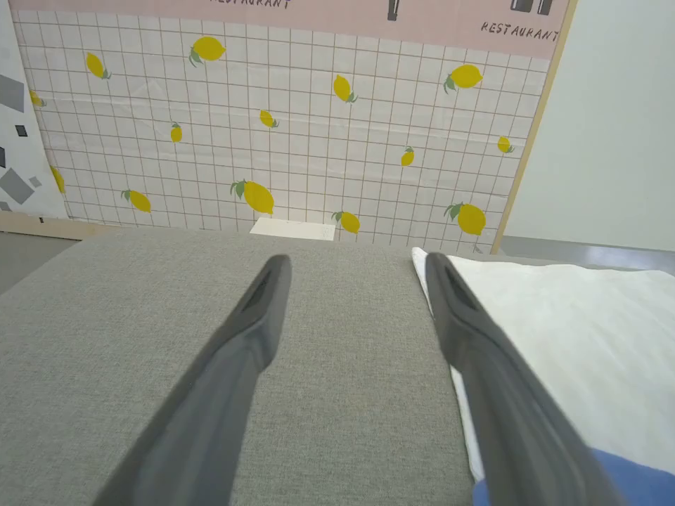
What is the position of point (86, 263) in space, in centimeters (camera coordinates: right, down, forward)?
(-29.3, 1.2, 40.1)

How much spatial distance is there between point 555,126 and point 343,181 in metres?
0.646

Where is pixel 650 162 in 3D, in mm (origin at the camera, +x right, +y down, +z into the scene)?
(959, -276, 1006)

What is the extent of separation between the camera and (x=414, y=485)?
20.8 cm

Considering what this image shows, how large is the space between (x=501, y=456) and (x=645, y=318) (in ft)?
1.356

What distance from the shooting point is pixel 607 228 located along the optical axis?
112.2 cm

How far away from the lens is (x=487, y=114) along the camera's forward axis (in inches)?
32.08

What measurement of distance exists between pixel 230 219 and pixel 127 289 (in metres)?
0.674

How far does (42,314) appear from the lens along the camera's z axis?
1.046ft

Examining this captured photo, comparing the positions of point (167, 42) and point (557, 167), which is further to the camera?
point (557, 167)

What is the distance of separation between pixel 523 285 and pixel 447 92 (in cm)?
58.3

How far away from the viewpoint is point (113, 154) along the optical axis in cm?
92.5

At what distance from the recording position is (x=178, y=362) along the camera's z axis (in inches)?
10.77

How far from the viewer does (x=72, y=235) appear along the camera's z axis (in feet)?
3.494

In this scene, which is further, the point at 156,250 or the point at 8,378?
the point at 156,250

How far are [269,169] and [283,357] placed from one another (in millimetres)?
722

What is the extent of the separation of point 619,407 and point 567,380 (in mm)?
38

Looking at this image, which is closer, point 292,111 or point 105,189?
point 292,111

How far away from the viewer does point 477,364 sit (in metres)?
0.083

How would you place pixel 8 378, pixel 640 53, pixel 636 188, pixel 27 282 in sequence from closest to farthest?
pixel 8 378 → pixel 27 282 → pixel 640 53 → pixel 636 188

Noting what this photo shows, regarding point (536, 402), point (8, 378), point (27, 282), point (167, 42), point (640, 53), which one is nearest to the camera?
point (536, 402)

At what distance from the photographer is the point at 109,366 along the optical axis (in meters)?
0.268

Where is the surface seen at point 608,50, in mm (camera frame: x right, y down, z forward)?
(724, -542, 866)
